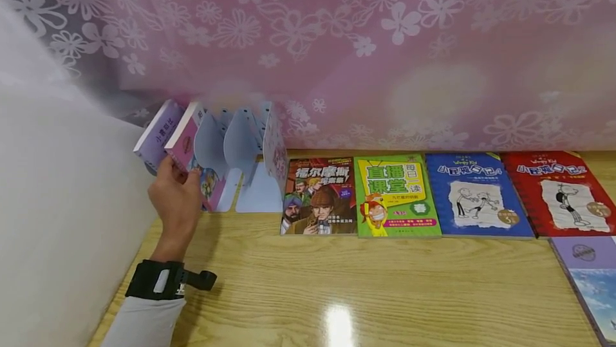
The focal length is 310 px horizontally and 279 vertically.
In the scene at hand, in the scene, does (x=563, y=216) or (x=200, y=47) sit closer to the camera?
(x=200, y=47)

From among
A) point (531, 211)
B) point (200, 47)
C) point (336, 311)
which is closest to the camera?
point (200, 47)

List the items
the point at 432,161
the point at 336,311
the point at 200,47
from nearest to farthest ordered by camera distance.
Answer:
1. the point at 200,47
2. the point at 336,311
3. the point at 432,161

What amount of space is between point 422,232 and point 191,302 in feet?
1.364

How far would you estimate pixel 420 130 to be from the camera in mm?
591

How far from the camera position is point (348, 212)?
1.975ft

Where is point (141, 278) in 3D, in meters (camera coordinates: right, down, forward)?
(-0.229, 0.159, 0.441)

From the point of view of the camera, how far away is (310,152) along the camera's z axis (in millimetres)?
716

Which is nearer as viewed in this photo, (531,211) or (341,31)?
(341,31)

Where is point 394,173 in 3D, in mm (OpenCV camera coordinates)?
(183, -1, 652)

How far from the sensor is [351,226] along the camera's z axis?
585 mm

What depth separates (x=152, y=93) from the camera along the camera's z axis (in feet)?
1.885

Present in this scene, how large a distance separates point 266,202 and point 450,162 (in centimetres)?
39.4

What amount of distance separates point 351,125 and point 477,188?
0.276 meters

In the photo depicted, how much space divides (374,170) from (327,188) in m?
0.111

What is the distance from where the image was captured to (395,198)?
609 mm

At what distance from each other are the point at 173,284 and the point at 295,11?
17.78 inches

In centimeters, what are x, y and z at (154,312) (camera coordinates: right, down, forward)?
(-20.3, 20.3, 42.7)

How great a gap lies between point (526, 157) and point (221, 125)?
2.085 feet

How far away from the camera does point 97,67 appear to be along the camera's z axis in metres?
0.467

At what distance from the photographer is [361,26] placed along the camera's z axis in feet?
1.427

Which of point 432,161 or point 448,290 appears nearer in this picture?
point 448,290

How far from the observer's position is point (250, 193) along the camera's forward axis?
666mm
